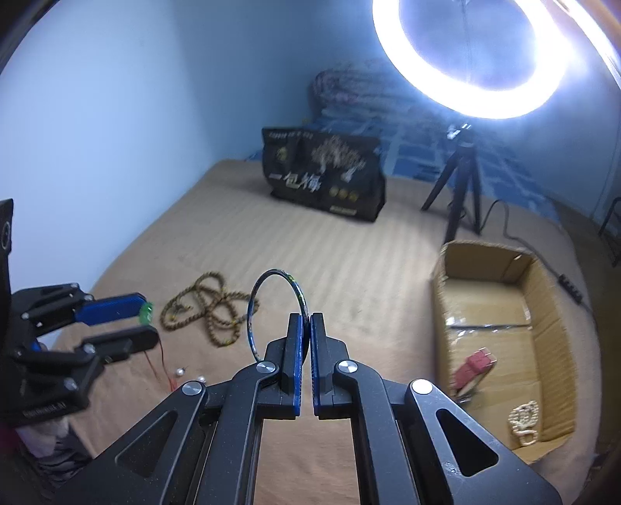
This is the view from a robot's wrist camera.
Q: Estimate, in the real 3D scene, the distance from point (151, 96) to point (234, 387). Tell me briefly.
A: Straight line: 60.3cm.
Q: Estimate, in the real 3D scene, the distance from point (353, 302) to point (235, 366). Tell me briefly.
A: Straight line: 16.0cm.
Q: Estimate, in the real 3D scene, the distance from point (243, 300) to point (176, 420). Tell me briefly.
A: Straight line: 26.4cm.
